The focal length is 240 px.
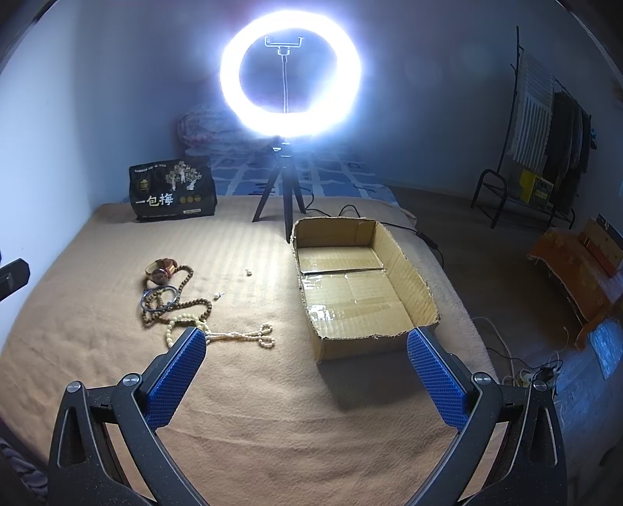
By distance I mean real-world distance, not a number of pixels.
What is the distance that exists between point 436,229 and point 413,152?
695mm

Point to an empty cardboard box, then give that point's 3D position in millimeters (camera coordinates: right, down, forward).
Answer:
(361, 288), at (91, 48, 385)

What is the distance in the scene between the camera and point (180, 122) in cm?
94.5

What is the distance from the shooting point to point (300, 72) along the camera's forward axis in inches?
13.25

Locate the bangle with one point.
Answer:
[159,297]

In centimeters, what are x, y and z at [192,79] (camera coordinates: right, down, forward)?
(-68.0, -107.5, 101.5)

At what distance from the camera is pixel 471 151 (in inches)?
57.53

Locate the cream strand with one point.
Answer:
[237,336]

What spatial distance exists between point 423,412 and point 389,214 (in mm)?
514

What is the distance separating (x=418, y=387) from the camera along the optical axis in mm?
253

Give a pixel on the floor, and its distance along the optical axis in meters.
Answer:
[480, 272], 0.957 meters

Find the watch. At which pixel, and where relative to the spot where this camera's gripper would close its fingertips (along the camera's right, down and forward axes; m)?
(160, 273), offset (-0.251, -0.013, 0.225)

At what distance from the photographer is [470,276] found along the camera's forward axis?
92.9 centimetres

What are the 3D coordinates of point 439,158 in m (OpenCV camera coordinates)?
(1.039, -0.788, 1.555)

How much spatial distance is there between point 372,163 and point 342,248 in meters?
1.428

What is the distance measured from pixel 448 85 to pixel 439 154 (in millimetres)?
579

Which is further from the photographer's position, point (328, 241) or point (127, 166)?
point (127, 166)

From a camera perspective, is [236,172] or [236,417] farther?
[236,172]

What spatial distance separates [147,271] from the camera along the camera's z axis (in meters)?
0.369

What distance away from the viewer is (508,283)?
0.895 m

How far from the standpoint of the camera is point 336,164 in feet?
3.346

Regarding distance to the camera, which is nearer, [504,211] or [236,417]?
[236,417]
